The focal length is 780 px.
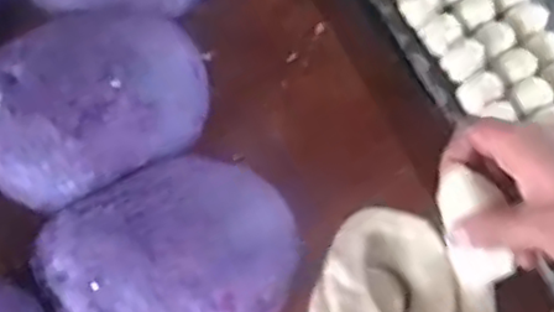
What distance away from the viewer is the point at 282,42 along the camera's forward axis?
601 millimetres

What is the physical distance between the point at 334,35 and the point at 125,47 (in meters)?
0.156

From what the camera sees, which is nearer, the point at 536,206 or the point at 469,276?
the point at 536,206

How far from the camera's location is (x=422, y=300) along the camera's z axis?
0.498m

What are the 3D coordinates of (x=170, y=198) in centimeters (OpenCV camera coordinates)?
(-6.7, 2.7, 50.1)

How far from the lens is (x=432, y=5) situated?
0.556 metres

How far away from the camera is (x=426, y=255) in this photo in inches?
19.92

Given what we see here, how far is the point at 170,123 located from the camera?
53.9 centimetres

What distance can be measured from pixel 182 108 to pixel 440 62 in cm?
18.5

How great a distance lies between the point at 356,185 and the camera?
0.560m

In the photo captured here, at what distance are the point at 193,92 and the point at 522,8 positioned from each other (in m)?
0.246

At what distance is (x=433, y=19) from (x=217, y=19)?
0.167 metres

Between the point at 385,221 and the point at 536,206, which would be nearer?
the point at 536,206

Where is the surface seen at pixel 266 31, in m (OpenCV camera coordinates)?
(-0.007, -0.095, 0.604)

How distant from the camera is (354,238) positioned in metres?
0.508

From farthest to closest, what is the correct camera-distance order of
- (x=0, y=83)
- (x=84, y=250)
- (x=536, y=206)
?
(x=0, y=83), (x=84, y=250), (x=536, y=206)

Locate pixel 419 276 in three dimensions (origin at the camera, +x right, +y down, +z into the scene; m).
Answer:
(0.093, 0.078, 0.502)

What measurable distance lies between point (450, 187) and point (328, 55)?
0.638ft

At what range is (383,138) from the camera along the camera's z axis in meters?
0.564

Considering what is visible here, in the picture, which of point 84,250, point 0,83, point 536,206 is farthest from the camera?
point 0,83

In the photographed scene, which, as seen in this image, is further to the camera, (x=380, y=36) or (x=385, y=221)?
(x=380, y=36)

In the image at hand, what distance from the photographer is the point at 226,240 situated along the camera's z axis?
1.631 ft
